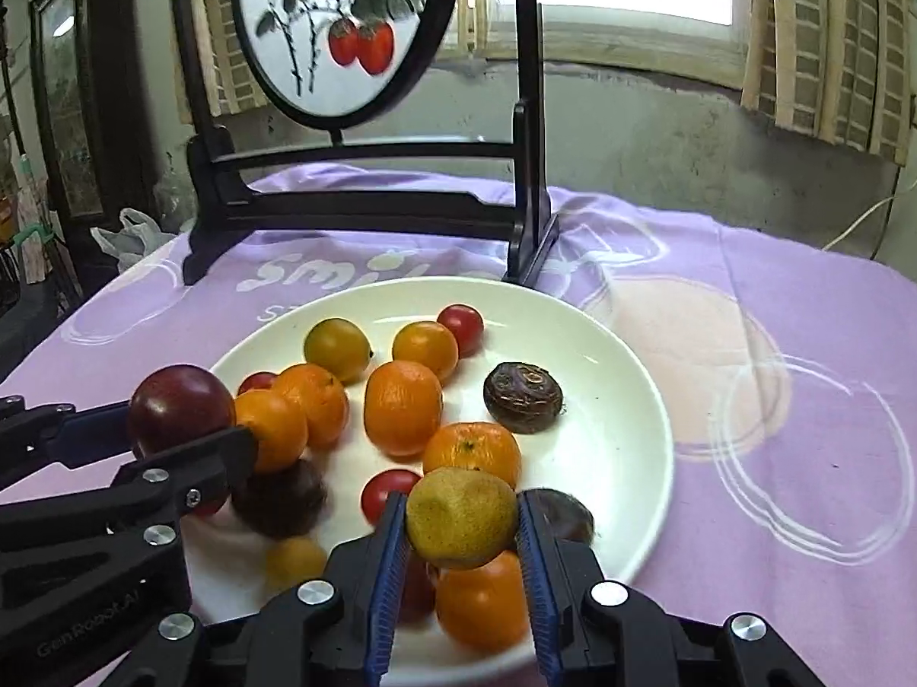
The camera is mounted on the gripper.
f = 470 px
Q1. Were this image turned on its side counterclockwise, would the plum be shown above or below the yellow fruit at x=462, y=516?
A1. Below.

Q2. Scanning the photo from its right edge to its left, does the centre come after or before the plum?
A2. Before.

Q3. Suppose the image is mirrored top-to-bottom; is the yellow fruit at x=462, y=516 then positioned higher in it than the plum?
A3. Yes.

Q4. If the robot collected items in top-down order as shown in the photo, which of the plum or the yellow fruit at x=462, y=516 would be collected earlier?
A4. The plum.

